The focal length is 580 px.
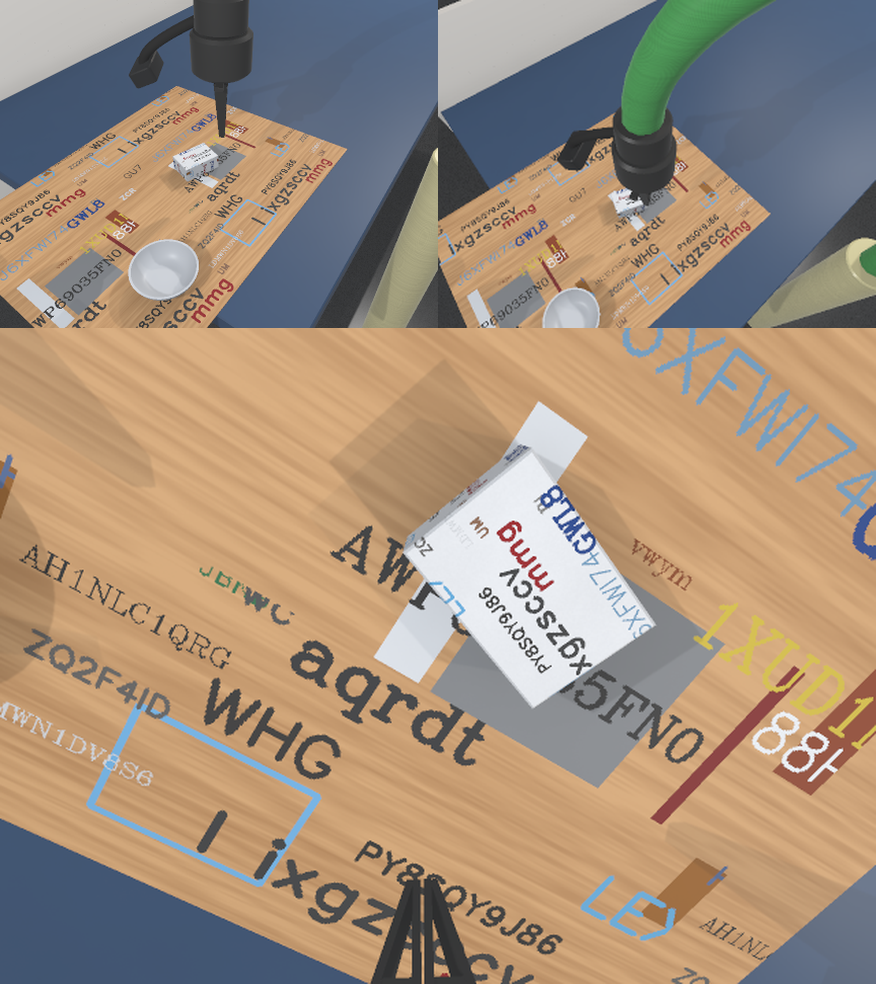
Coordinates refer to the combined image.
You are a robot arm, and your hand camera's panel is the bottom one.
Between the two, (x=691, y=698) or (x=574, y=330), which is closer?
(x=574, y=330)

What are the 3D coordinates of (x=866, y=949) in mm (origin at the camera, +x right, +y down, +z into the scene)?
(190, 131, 259)

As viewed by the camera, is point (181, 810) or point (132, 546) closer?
point (132, 546)

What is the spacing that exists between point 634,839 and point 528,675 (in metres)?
0.103

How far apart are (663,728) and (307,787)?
0.137m

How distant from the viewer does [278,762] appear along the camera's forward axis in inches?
8.79

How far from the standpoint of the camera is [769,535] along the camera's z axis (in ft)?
0.624

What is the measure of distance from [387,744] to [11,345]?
17.0 centimetres

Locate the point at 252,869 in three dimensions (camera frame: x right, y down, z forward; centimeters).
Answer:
(-7.7, 8.9, 24.3)

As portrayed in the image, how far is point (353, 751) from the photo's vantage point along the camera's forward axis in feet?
0.727

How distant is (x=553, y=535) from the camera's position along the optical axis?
16.3 centimetres

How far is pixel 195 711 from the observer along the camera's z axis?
0.706 feet

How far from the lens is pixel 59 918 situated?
0.255 meters

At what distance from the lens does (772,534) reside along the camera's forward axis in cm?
19.0

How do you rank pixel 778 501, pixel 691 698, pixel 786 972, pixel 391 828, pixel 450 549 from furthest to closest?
pixel 786 972, pixel 391 828, pixel 691 698, pixel 778 501, pixel 450 549

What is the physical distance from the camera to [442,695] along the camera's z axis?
21.2cm

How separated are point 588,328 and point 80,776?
237mm
